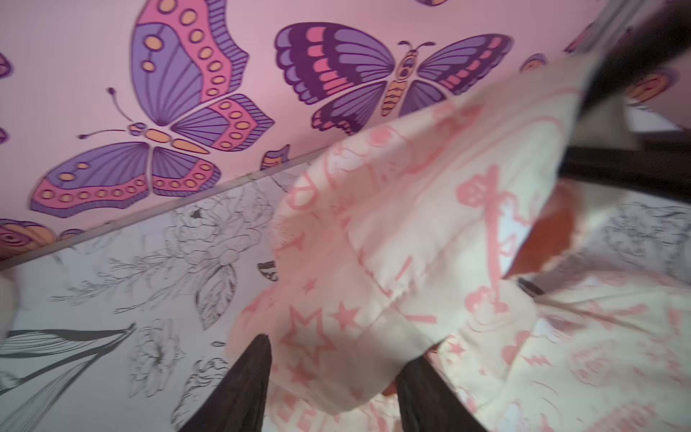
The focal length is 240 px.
How far is the spot at column 434, row 218 from where the picture was taken?
[a] 7.6 cm [b] 13.5 cm
=> [a]
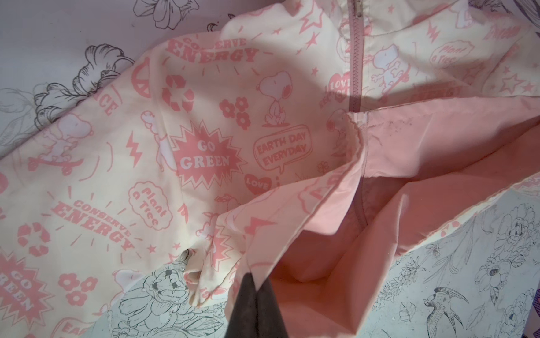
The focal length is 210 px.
How far is the spot at column 461, row 114 from where the picture was taken?
[a] 38.1 cm [b] 23.7 cm [c] 61.4 cm
=> [b]
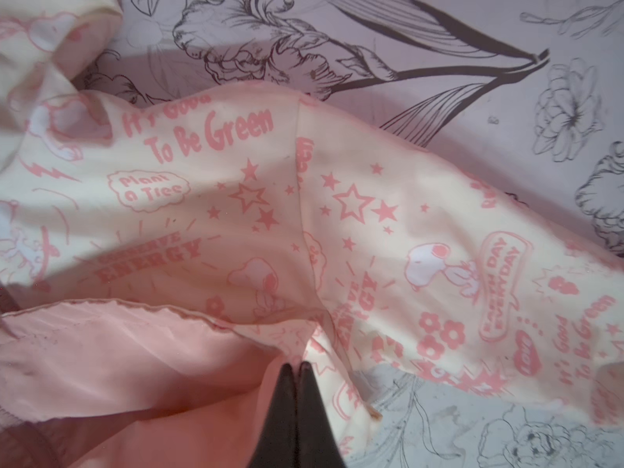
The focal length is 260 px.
How far is the spot at column 585, row 411 from where the picture was taken?
[a] 20.6 cm [b] 2.1 cm [c] 4.5 cm [d] 9.6 cm
=> [a]
